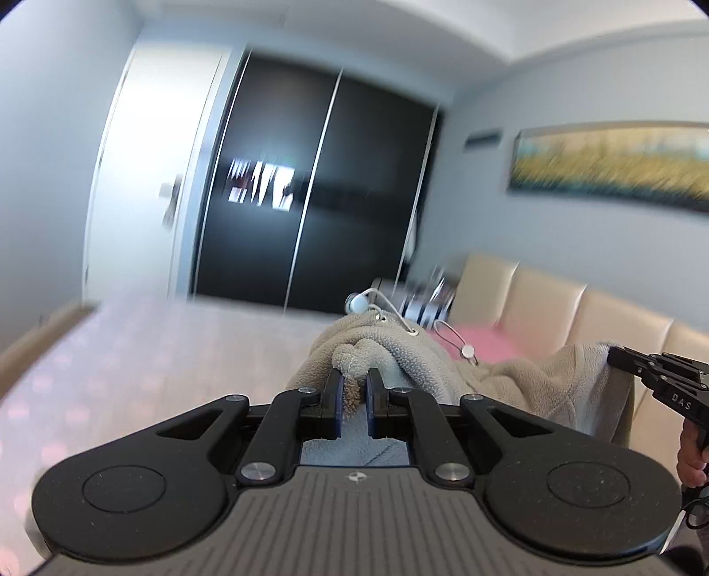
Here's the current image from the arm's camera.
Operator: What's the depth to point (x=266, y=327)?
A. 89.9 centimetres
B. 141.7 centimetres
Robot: B
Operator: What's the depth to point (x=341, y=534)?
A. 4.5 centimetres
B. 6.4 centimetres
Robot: A
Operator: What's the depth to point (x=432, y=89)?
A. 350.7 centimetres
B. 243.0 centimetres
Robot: B
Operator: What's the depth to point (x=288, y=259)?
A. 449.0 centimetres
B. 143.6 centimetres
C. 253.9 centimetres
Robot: C
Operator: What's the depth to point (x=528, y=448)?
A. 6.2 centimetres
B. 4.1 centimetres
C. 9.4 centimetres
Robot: A
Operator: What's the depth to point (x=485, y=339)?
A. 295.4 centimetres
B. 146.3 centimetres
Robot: B
